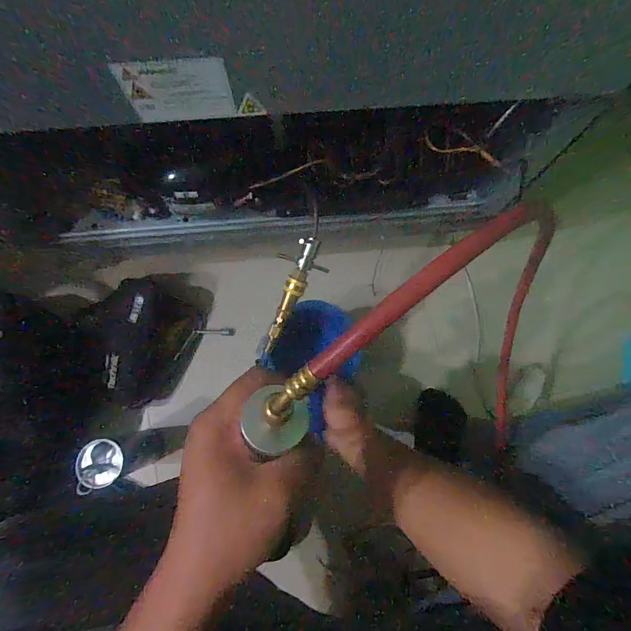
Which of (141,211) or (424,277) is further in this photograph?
(141,211)

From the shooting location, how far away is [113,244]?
0.562 metres

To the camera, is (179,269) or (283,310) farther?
(179,269)

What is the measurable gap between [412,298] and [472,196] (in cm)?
53.8

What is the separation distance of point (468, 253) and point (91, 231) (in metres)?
0.568

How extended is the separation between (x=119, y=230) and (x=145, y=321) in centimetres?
16.8

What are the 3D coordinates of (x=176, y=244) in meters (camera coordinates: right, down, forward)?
(-0.257, -0.131, 0.632)

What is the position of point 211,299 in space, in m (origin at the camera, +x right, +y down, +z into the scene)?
(-0.212, -0.033, 0.698)

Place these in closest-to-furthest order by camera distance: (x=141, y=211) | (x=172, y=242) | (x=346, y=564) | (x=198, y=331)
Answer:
(x=346, y=564) < (x=141, y=211) < (x=172, y=242) < (x=198, y=331)

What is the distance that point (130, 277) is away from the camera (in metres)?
0.598

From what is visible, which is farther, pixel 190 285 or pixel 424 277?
pixel 190 285

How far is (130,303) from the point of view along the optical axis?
0.610 meters

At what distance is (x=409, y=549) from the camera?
0.354m

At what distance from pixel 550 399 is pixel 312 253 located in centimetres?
55.4

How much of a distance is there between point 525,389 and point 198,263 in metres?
0.678

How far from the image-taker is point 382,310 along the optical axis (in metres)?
0.150

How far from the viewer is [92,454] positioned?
0.513m

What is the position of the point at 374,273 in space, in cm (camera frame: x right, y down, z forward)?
(12.3, -8.7, 71.5)

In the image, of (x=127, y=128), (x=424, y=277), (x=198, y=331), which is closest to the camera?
(x=424, y=277)

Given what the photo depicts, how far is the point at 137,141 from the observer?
1.611 feet

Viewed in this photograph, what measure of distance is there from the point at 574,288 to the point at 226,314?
0.735 metres

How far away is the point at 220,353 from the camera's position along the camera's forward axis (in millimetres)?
723

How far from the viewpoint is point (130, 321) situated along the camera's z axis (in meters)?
0.615
